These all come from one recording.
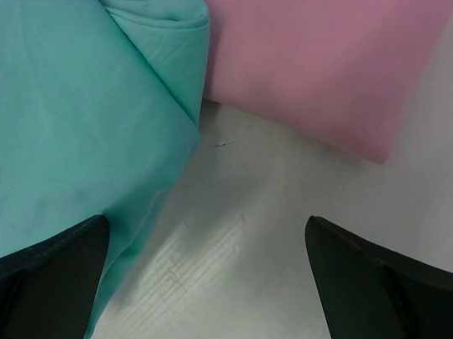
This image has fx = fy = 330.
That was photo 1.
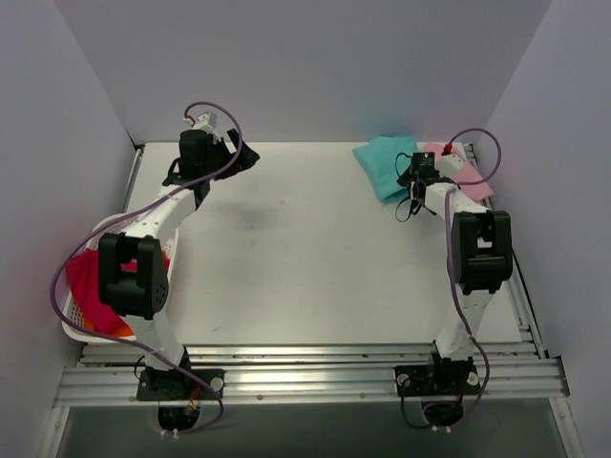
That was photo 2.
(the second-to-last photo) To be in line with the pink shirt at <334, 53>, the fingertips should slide 0.069 metres to the right.
